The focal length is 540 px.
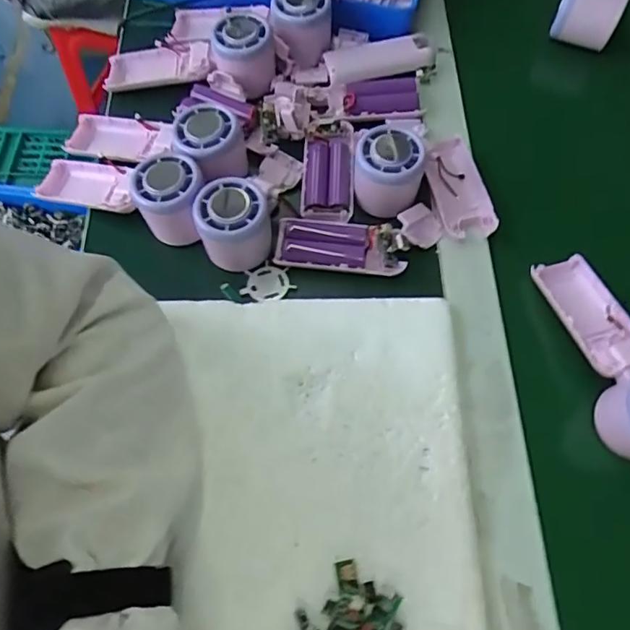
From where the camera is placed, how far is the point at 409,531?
1.138 feet

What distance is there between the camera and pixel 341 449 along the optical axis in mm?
368

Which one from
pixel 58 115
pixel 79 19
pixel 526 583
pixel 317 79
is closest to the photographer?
pixel 526 583

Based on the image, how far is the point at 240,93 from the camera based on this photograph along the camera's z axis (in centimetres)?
49.2

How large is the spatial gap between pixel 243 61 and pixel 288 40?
0.172ft

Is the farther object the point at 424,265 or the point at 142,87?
the point at 142,87

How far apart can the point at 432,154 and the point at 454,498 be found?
10.73 inches

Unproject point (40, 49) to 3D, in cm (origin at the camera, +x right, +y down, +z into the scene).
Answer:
(-71.9, -69.5, 143.6)

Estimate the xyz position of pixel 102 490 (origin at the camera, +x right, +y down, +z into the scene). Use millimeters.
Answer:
(-115, 95, 292)

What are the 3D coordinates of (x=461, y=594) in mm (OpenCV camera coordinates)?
(92, 177, 337)

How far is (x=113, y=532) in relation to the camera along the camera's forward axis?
0.288 metres

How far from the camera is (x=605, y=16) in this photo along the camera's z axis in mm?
558

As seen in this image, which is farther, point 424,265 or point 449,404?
point 424,265

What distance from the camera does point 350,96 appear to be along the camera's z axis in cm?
48.0

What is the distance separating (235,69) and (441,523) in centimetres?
40.3

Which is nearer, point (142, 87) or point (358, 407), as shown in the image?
point (358, 407)

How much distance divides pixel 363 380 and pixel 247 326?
0.095m

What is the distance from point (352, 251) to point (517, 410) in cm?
17.2

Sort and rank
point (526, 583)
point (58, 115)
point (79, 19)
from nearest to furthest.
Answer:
point (526, 583), point (79, 19), point (58, 115)

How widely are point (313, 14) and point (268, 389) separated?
12.96 inches

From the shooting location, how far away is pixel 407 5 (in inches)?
20.34

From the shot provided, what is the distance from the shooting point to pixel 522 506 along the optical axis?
0.362m

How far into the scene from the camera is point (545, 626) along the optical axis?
13.02 inches
